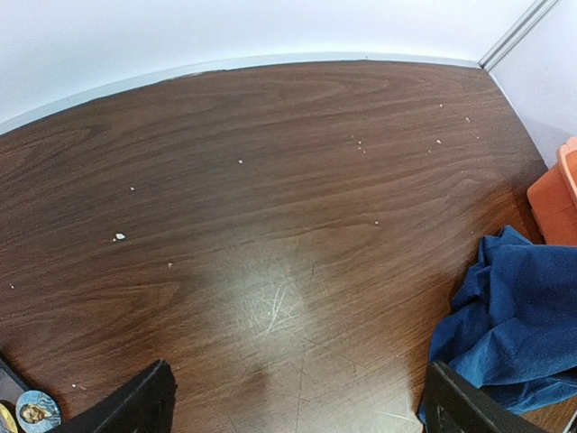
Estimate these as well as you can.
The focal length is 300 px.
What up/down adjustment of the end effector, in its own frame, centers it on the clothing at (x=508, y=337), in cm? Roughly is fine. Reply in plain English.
The TCP, moving up or down in the end effector's frame to center on the clothing at (x=508, y=337), needs to go 10 cm down.
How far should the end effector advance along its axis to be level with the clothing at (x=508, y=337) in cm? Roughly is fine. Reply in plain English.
Along where the gripper points, the separation between its tips and the clothing at (x=508, y=337) is 10 cm.
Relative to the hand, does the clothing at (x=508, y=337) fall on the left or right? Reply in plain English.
The lateral correction needed for the clothing at (x=508, y=337) is to the right.
